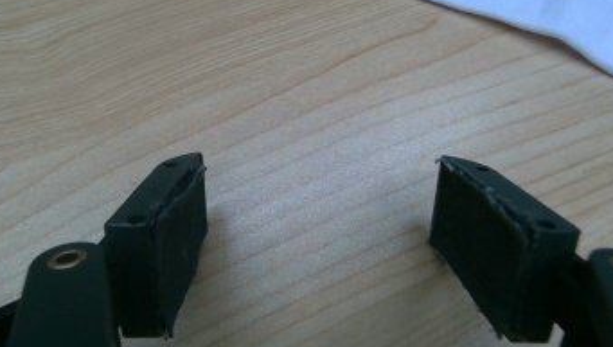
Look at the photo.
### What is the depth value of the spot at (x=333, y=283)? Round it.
Looks like 10 cm.

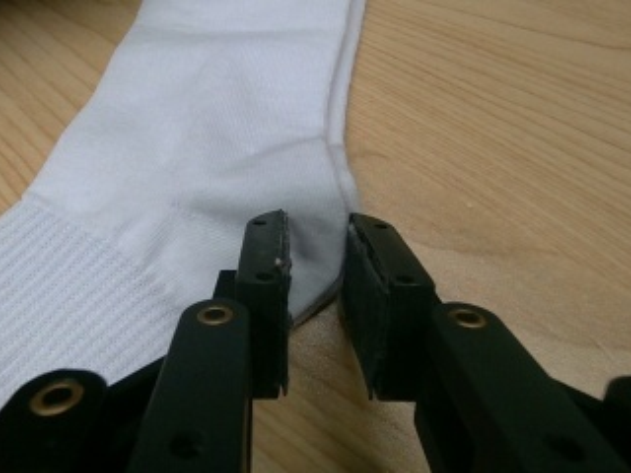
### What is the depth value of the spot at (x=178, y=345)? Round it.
Looks like 6 cm.

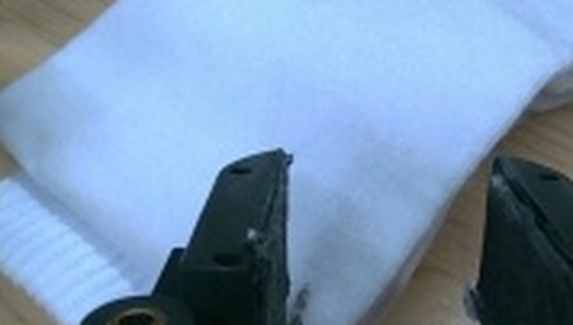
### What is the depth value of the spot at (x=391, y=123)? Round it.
Looks like 11 cm.

